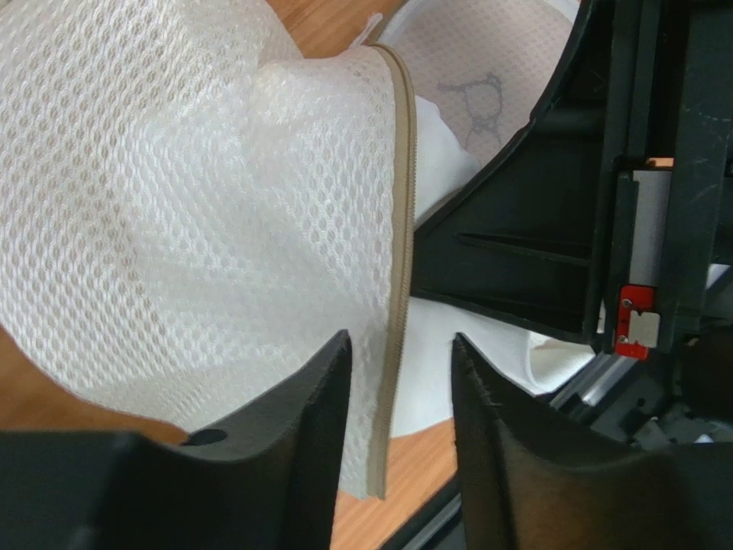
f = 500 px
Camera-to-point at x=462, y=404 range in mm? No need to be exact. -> About 114 millimetres.
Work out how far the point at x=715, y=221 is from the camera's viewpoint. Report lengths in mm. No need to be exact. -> About 104 millimetres.
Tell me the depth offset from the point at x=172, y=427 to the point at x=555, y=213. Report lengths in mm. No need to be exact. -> About -125 millimetres.
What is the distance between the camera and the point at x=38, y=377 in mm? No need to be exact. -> About 258 millimetres.
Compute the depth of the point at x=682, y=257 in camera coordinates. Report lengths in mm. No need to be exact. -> About 110 millimetres.
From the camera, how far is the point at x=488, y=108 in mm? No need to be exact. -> About 274 millimetres.
